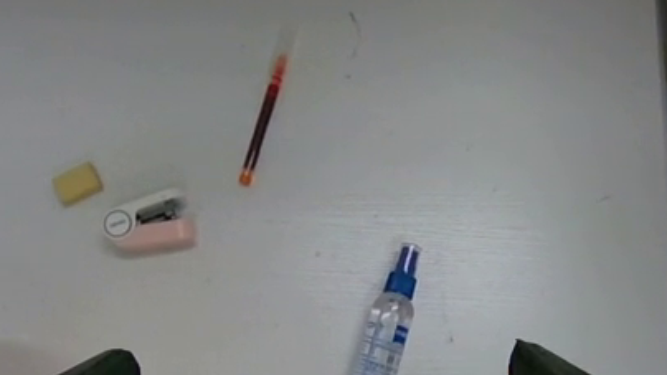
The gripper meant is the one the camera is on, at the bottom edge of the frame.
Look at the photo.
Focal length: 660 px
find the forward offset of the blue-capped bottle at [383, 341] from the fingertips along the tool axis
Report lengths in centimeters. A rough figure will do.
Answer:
roughly 20 cm
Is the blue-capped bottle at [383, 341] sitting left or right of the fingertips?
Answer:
right
